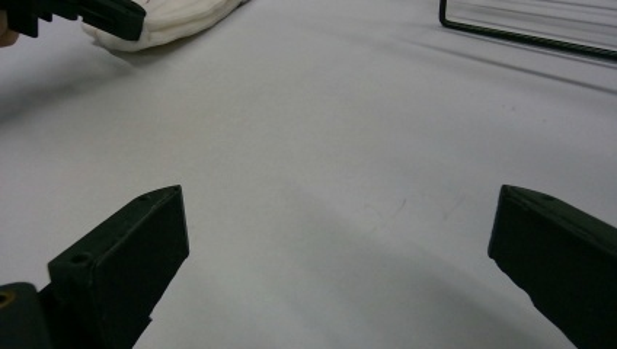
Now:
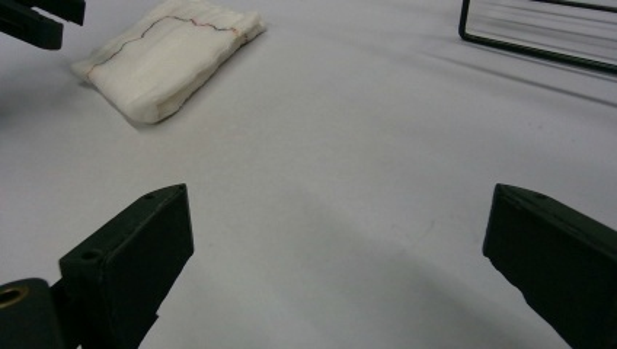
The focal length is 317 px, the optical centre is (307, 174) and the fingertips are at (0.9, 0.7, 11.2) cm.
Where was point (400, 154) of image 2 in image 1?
[383, 141]
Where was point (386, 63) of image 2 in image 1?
[367, 50]
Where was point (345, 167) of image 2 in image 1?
[329, 155]
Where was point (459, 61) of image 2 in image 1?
[441, 48]
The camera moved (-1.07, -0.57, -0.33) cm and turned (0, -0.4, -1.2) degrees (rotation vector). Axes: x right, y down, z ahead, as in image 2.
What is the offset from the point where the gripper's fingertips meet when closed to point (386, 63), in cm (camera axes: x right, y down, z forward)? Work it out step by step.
Same point in image 1: (367, 50)
Lens distortion: small
Without the rotation = (367, 50) rotated by (0, 0.4, 1.2) degrees = (372, 51)
Shift in x = 372 - 386 = -14 px
Pixels from centre = 372 - 307 = 65 px
Depth = (focal length * move right - pixels from centre * move ahead) / shift = (317 * (-1.07) - 65 * (-0.33)) / (-14) = (-339.19 - (-21.45)) / (-14) = -317.74 / (-14) = 22.7 cm
Right of the camera = (x - centre x) * depth / focal length = (386 - 307) * 22.7 / 317 = 5.7 cm
Down from the camera = (y - centre y) * depth / focal length = (63 - 174) * 22.7 / 317 = -7.9 cm
Offset = (right, down, depth) - fingertips = (5.7, -7.9, 22.7) - (0.9, 0.7, 11.2) = (4.8, -8.6, 11.5) cm
Between the fingers? no
